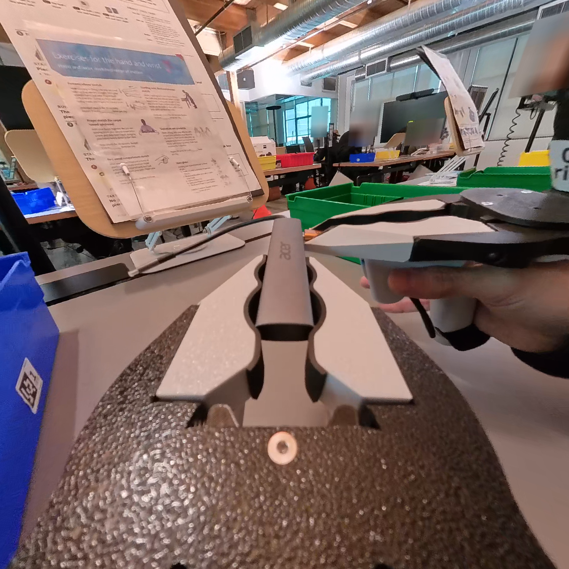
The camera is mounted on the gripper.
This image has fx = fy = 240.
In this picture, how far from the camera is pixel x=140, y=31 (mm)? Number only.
419
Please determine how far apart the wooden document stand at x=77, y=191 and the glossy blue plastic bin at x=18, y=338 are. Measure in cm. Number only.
22.7
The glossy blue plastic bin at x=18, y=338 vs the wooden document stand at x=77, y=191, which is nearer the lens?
glossy blue plastic bin
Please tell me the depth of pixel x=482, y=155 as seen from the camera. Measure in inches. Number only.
175.0
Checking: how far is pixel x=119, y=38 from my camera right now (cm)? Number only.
39.3
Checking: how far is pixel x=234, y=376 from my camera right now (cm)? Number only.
6.8
